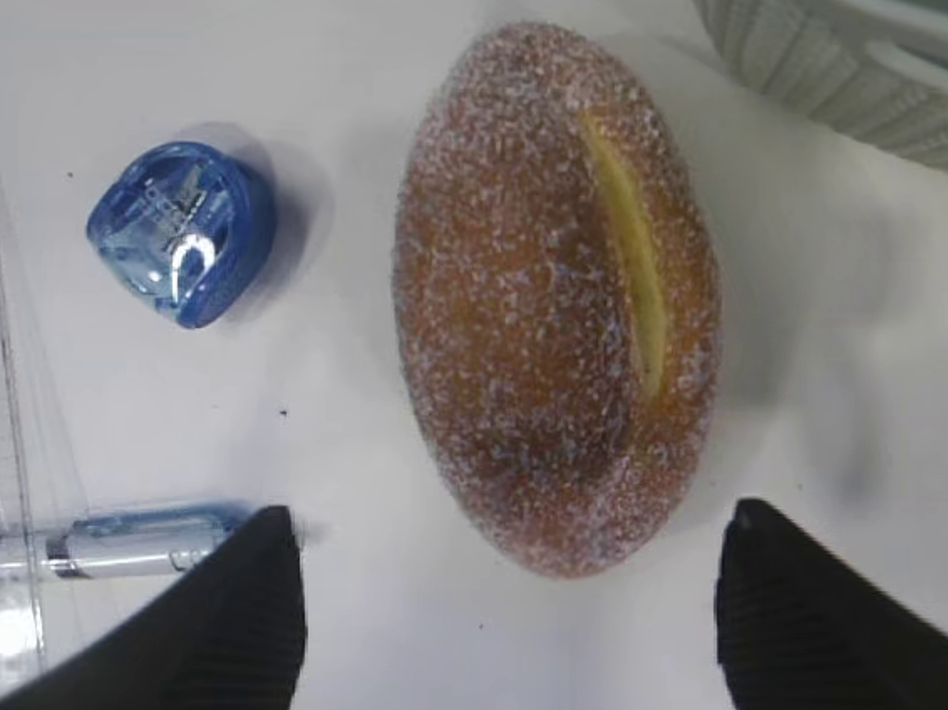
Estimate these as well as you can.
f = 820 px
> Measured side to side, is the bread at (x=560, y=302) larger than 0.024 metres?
Yes
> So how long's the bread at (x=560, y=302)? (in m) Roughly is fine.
0.11 metres
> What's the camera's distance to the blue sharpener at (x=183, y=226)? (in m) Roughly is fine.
0.19 metres
